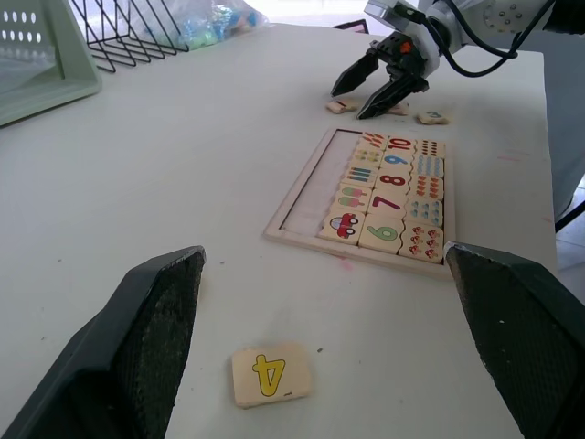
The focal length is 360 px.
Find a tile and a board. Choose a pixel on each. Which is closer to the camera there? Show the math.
Tile: pixel (272, 374), depth ≈ 16.7 cm
Board: pixel (385, 159), depth ≈ 33.4 cm
Compare the depths: 16.7 < 33.4
Closer to the camera: tile
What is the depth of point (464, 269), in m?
0.09
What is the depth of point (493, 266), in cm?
7.9
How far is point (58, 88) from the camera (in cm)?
45.0
